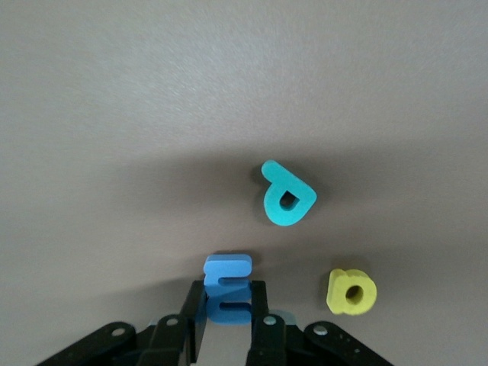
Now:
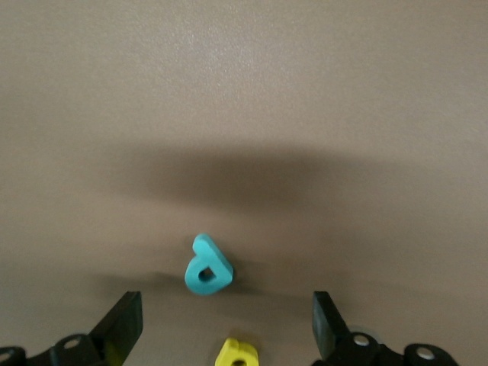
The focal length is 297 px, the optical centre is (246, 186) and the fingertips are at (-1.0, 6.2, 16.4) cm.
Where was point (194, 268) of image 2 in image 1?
[273, 198]
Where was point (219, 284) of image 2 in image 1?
[304, 206]
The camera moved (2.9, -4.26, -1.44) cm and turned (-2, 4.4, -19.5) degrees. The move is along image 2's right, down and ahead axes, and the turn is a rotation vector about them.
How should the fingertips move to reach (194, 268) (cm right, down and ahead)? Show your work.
In image 1: (273, 198)
Lens distortion: small
Corrected for the turn = (273, 198) rotated by (2, -4.4, 19.5) degrees = (247, 192)
Disparity in y = 192 − 268 = -76 px
Pixels from centre = 192 − 186 = 6 px
Depth = (focal length × move down − pixels from centre × move ahead) ÷ disparity = (297 × (-4.26) − 6 × (-1.44)) ÷ (-76) = (-1265.22 − (-8.64)) ÷ (-76) = -1256.58 ÷ (-76) = 16.5 cm
Right of the camera = (x − centre x) × depth ÷ focal length = (194 − 246) × 16.5 ÷ 297 = -2.9 cm
Down from the camera = (y − centre y) × depth ÷ focal length = (268 − 186) × 16.5 ÷ 297 = 4.6 cm
From the fingertips = (right, down, depth) − fingertips = (-2.9, 4.6, 16.5) − (-1.0, 6.2, 16.4) = (-1.9, -1.6, 0.1) cm
Is that point where the fingertips would close? maybe
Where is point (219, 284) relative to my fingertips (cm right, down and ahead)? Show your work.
In image 1: (304, 206)
Lens distortion: small
Corrected for the turn = (304, 206) rotated by (2, -4.4, 19.5) degrees = (273, 210)
Disparity in y = 210 − 284 = -74 px
Pixels from centre = 210 − 186 = 24 px
Depth = (focal length × move down − pixels from centre × move ahead) ÷ disparity = (297 × (-4.26) − 24 × (-1.44)) ÷ (-74) = (-1265.22 − (-34.56)) ÷ (-74) = -1230.66 ÷ (-74) = 16.6 cm
Right of the camera = (x − centre x) × depth ÷ focal length = (219 − 246) × 16.6 ÷ 297 = -1.5 cm
Down from the camera = (y − centre y) × depth ÷ focal length = (284 − 186) × 16.6 ÷ 297 = 5.5 cm
From the fingertips = (right, down, depth) − fingertips = (-1.5, 5.5, 16.6) − (-1.0, 6.2, 16.4) = (-0.5, -0.7, 0.2) cm
Is that point where the fingertips would close? yes
